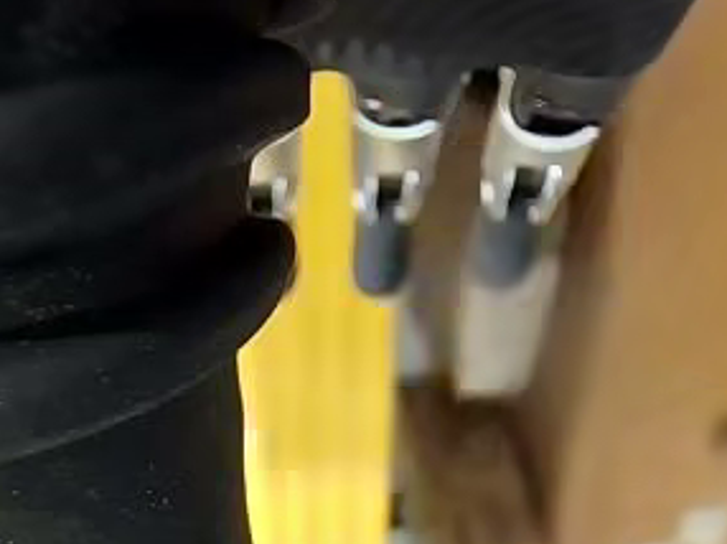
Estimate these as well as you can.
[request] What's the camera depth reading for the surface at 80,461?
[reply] 6.6 cm
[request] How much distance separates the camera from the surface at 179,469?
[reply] 7.4 cm
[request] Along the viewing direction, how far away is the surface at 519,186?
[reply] 17.2 cm
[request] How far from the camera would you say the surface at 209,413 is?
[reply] 7.5 cm
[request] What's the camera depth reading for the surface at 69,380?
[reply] 5.8 cm
